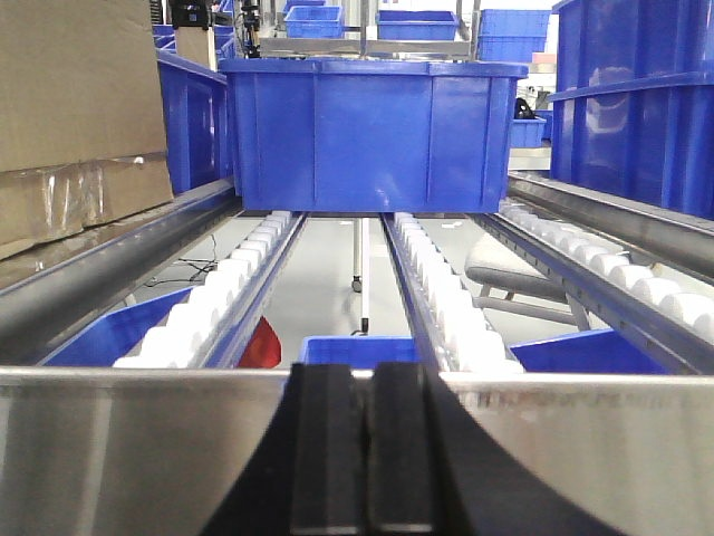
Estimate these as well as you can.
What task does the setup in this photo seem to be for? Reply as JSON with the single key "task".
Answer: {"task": "handling bins and boxes on a roller rack"}
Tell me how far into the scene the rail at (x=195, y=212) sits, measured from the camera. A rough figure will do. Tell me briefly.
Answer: Around 0.61 m.
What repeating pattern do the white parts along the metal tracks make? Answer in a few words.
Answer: Rows of evenly spaced rollers
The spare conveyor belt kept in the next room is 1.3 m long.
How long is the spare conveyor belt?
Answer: The spare conveyor belt is 1.3 m long.
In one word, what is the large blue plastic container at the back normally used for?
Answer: Storage
